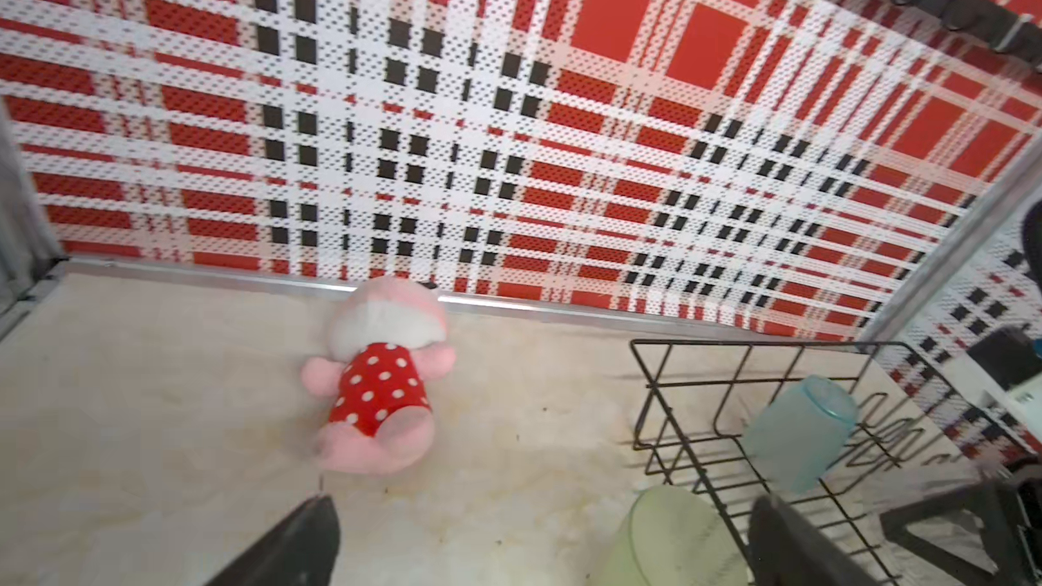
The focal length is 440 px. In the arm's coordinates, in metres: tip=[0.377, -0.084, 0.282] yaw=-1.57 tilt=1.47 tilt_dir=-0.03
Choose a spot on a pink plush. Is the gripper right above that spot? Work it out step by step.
Pink plush: pixel (388, 347)
Spot straight below the gripper: below the picture
Gap right in the picture ≈ -0.081 m
Gap up in the picture ≈ 0.242 m
Picture right, in the arm's axes = (cos(yaw), sin(yaw)) = (cos(-1.57), sin(-1.57)) = (0.001, -1.000)
Picture up, in the arm's axes = (-sin(yaw), cos(yaw)) = (1.000, 0.001)
Move = gap right × picture right + gap up × picture up = -0.081 × (0.001, -1.000) + 0.242 × (1.000, 0.001) = (0.242, 0.081) m
New position = tip + move = (0.377, -0.084) + (0.242, 0.081) = (0.619, -0.003) m
Length of the move = √(0.242² + 0.081²) = 0.255 m
Lined up (within 0.02 m)? 0.255 ≥ 0.02, so no
